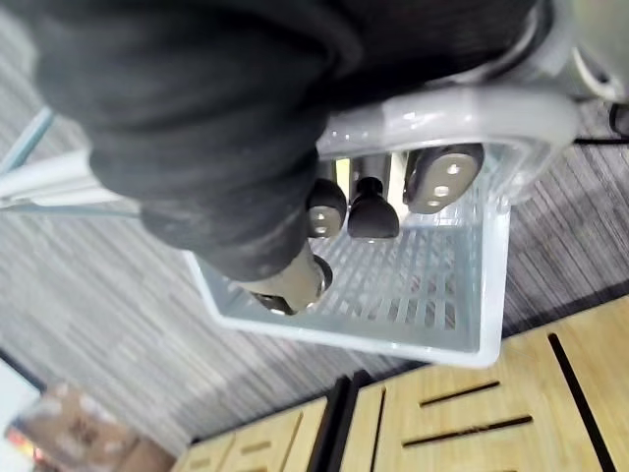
What's the distance to the surface at (x=606, y=200) from the camera position? Roughly is fine.
It's 0.54 m away.
Which is farther from the spot the photo was taken from, the surface at (x=410, y=138) or the surface at (x=436, y=432)?
That's the surface at (x=436, y=432).
Judging by depth only, is the surface at (x=234, y=256) nearer to the viewer than the surface at (x=289, y=371)? (yes/no)
yes
Camera-wise, the surface at (x=389, y=127) or the surface at (x=206, y=360), which is closer?
The nearer one is the surface at (x=389, y=127).
How far is the surface at (x=389, y=127) away from the surface at (x=289, y=371)? Roughly is fine.
Just about 1.06 m.
